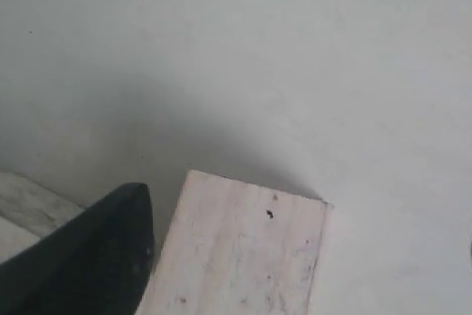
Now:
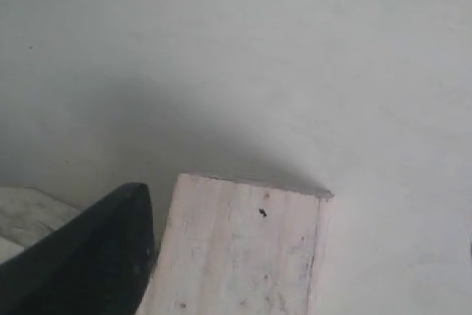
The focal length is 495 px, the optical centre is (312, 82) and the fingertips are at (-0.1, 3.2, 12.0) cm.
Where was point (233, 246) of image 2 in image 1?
[238, 245]
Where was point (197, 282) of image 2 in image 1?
[200, 278]
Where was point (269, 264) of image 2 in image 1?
[273, 264]
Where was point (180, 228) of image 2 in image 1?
[186, 224]
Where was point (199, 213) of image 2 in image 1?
[207, 211]
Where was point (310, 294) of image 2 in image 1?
[310, 296]
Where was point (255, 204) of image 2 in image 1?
[262, 205]
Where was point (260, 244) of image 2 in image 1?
[265, 244]
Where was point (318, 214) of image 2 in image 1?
[324, 219]
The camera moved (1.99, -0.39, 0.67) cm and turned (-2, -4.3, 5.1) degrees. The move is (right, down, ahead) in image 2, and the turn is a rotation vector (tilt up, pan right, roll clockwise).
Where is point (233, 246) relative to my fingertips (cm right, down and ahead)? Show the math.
In image 1: (238, 245)
Lens distortion: small
With the camera's turn undone = (238, 245) rotated by (2, 4.3, -5.1) degrees = (290, 229)
Shift in x = 290 − 233 = 57 px
Pixels from centre = 290 − 312 = -22 px
Depth = (focal length × move right − pixels from centre × move ahead) ÷ shift = (495 × 1.99 − (-22) × 0.67) ÷ 57 = (985.05 − (-14.74)) ÷ 57 = 999.79 ÷ 57 = 17.5 cm
Right of the camera = (x − centre x) × depth ÷ focal length = (233 − 312) × 17.5 ÷ 495 = -2.8 cm
Down from the camera = (y − centre y) × depth ÷ focal length = (246 − 82) × 17.5 ÷ 495 = 5.8 cm
From the fingertips = (right, down, depth) − fingertips = (-2.8, 5.8, 17.5) − (-0.1, 3.2, 12.0) = (-2.7, 2.6, 5.5) cm
Would the fingertips close on that exact spot? no
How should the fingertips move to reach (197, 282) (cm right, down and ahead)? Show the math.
In image 1: (200, 278)
Lens distortion: small
With the camera's turn undone = (200, 278) rotated by (2, 4.3, -5.1) degrees = (256, 263)
Shift in x = 256 − 197 = 59 px
Pixels from centre = 256 − 312 = -56 px
Depth = (focal length × move right − pixels from centre × move ahead) ÷ shift = (495 × 1.99 − (-56) × 0.67) ÷ 59 = (985.05 − (-37.52)) ÷ 59 = 1022.57 ÷ 59 = 17.3 cm
Right of the camera = (x − centre x) × depth ÷ focal length = (197 − 312) × 17.3 ÷ 495 = -4.0 cm
Down from the camera = (y − centre y) × depth ÷ focal length = (282 − 82) × 17.3 ÷ 495 = 7.0 cm
From the fingertips = (right, down, depth) − fingertips = (-4.0, 7.0, 17.3) − (-0.1, 3.2, 12.0) = (-3.9, 3.8, 5.3) cm
Would the fingertips close on that exact spot? no
